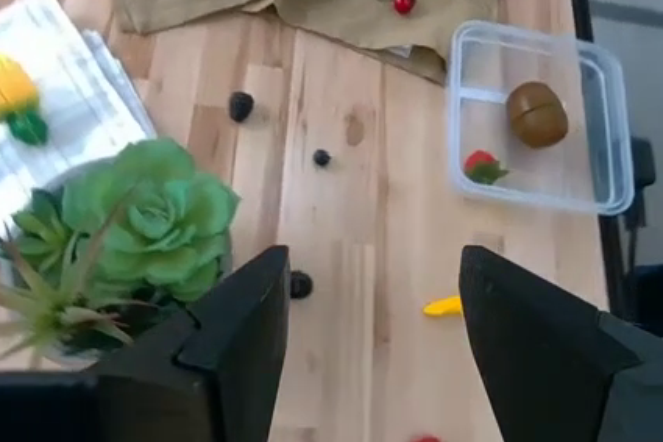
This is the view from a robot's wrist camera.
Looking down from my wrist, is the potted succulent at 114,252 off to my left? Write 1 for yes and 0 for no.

1

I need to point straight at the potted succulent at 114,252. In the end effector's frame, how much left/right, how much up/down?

left 0.130 m and down 0.070 m

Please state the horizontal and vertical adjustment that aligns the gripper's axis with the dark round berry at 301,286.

left 0.042 m and down 0.169 m

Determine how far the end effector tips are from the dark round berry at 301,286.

about 0.323 m

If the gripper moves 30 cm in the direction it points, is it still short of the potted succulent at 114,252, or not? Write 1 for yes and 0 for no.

0

